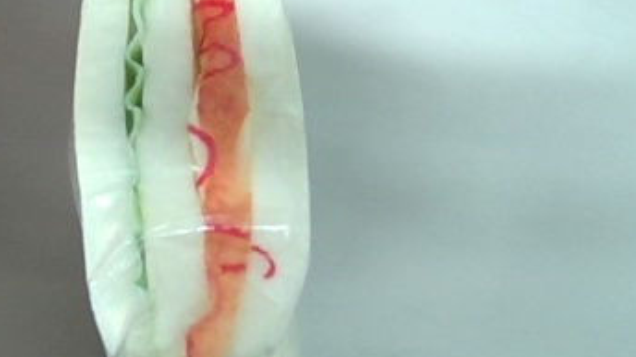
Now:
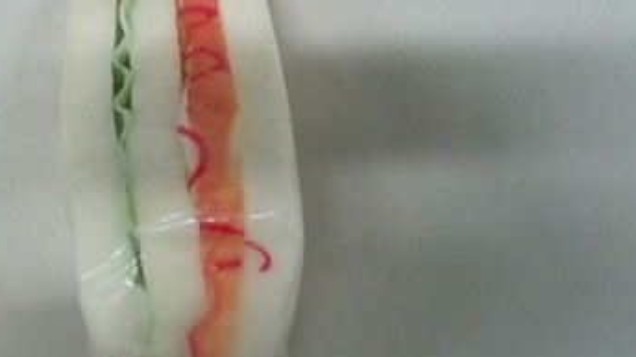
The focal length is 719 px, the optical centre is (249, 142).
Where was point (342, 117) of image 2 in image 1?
[595, 205]
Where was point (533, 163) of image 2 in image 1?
out of view
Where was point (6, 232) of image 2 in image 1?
[367, 232]
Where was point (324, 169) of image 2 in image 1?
[574, 233]
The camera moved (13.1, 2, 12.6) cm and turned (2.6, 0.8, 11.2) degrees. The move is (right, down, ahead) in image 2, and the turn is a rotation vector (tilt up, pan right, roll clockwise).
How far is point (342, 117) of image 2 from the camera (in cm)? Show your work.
Match in image 1: (595, 205)
Lens distortion: small
With the camera's turn undone = (595, 205) rotated by (-2.6, -0.8, -11.2) degrees = (593, 170)
Shift in x = 593 - 342 = 251 px
Pixels from centre = 593 - 249 = 344 px
Depth = (focal length * move right - pixels from centre * move ahead) / shift = (719 * 13.1 - 344 * 12.6) / 251 = (9418.9 - 4334.4) / 251 = 5084.5 / 251 = 20.3 cm
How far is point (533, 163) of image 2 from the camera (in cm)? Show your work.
Match in image 1: out of view, so can't triangulate
Depth: about 20.2 cm
